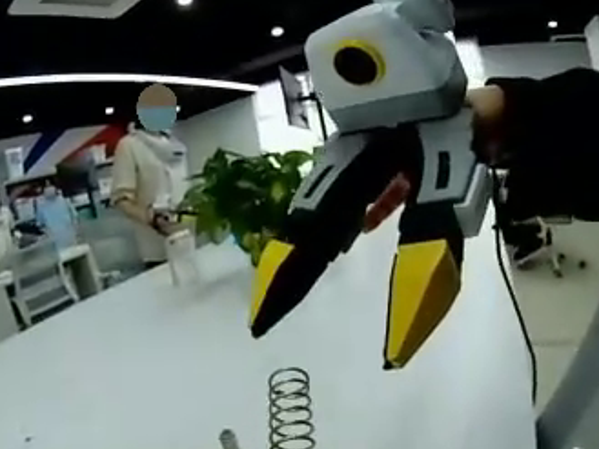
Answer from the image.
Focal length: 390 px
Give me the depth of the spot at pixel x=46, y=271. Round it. 2.5 m
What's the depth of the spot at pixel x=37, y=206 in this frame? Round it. 4.4 m
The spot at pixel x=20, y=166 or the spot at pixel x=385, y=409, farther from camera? The spot at pixel x=20, y=166
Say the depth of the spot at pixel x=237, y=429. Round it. 0.4 m
